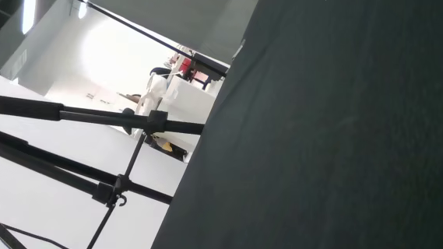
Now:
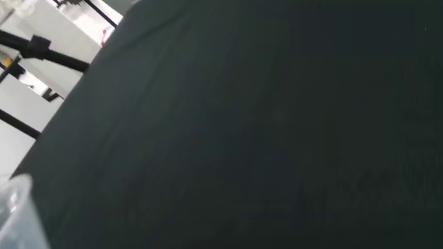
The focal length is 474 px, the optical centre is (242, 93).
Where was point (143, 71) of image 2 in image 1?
[239, 115]
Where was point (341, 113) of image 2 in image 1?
[417, 86]
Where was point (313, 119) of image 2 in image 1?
[387, 106]
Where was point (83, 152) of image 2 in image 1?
[195, 212]
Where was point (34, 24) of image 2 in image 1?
[180, 106]
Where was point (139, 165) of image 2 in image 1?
[233, 213]
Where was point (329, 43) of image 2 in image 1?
[397, 10]
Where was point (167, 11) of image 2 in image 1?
[257, 50]
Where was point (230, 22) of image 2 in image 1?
[304, 35]
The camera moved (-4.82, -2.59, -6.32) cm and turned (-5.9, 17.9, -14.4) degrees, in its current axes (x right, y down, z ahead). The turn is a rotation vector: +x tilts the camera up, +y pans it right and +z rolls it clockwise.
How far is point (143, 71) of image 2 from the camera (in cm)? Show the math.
In image 1: (239, 115)
Lens distortion: small
Without the rotation = (239, 115) rotated by (5.9, -17.9, 14.4) degrees = (88, 45)
Disparity in x = 88 - 143 = -55 px
Pixels from centre = 88 - 242 = -154 px
Depth = (focal length * move right - pixels from centre * move ahead) / disparity = (474 * (-4.82) - (-154) * (-6.32)) / (-55) = (-2284.68 - 973.28) / (-55) = -3257.96 / (-55) = 59.2 cm
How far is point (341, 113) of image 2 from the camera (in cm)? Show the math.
In image 1: (417, 86)
Lens distortion: small
Without the rotation = (417, 86) rotated by (5.9, -17.9, 14.4) degrees = (266, 62)
Disparity in x = 266 - 341 = -75 px
Pixels from centre = 266 - 242 = 24 px
Depth = (focal length * move right - pixels from centre * move ahead) / disparity = (474 * (-4.82) - 24 * (-6.32)) / (-75) = (-2284.68 - (-151.68)) / (-75) = -2133 / (-75) = 28.4 cm
